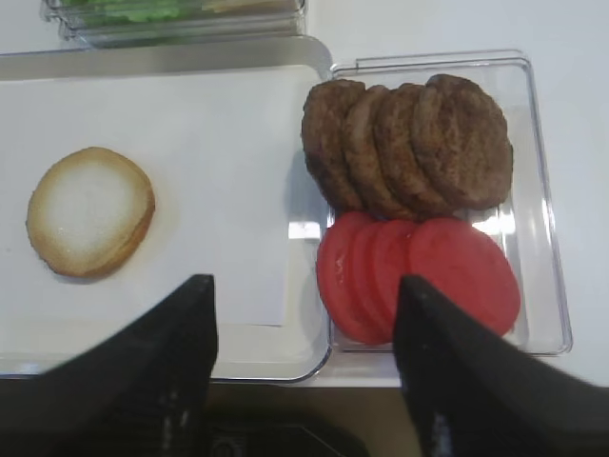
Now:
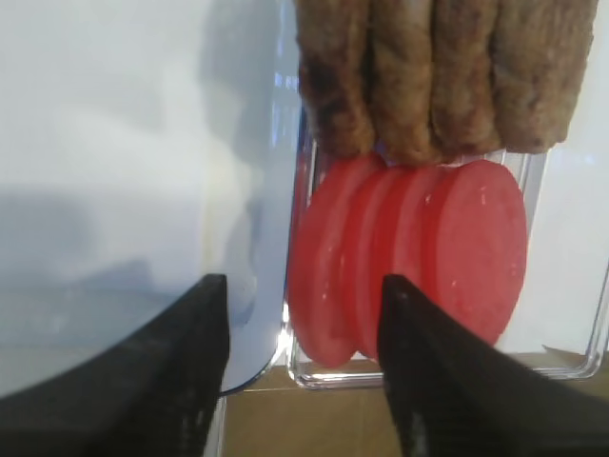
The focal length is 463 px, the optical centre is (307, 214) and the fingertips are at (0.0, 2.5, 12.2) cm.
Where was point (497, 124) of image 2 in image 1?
[432, 184]
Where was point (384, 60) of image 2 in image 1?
[349, 156]
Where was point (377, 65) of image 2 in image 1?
[346, 159]
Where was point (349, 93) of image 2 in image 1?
[330, 168]
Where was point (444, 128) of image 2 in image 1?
[395, 187]
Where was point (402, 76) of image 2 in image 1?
[358, 161]
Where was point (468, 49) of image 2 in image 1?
[389, 146]
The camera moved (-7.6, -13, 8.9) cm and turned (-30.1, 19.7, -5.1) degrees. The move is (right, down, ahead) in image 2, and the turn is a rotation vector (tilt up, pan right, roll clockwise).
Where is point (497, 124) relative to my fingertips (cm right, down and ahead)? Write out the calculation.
In image 1: (432, 184)
Lens distortion: small
With the camera's turn undone = (432, 184) rotated by (30.1, -19.7, 5.1) degrees = (289, -85)
Shift in y = -85 - 124 = -209 px
Pixels from centre = -85 - 214 = -299 px
Depth = (focal length × move down - pixels from centre × move ahead) / shift = (463 × (-13) - (-299) × 8.9) / (-209) = (-6019 - (-2661.1)) / (-209) = -3357.9 / (-209) = 16.1 cm
Right of the camera = (x - centre x) × depth / focal length = (497 - 307) × 16.1 / 463 = 6.6 cm
Down from the camera = (y - centre y) × depth / focal length = (124 - 214) × 16.1 / 463 = -3.1 cm
Offset = (right, down, depth) - fingertips = (6.6, -3.1, 16.1) - (0.0, 2.5, 12.2) = (6.6, -5.6, 3.9) cm
Would closing now pinch that exact spot? no
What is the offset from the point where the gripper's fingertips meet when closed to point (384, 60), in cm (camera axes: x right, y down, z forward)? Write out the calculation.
In image 1: (349, 156)
Lens distortion: small
With the camera's turn undone = (349, 156) rotated by (30.1, -19.7, 5.1) degrees = (193, -150)
Shift in y = -150 - 60 = -210 px
Pixels from centre = -150 - 214 = -364 px
Depth = (focal length × move down - pixels from centre × move ahead) / shift = (463 × (-13) - (-364) × 8.9) / (-210) = (-6019 - (-3239.6)) / (-210) = -2779.4 / (-210) = 13.2 cm
Right of the camera = (x - centre x) × depth / focal length = (384 - 307) × 13.2 / 463 = 2.2 cm
Down from the camera = (y - centre y) × depth / focal length = (60 - 214) × 13.2 / 463 = -4.4 cm
Offset = (right, down, depth) - fingertips = (2.2, -4.4, 13.2) - (0.0, 2.5, 12.2) = (2.2, -6.9, 1.0) cm
Would closing now pinch that exact spot? no
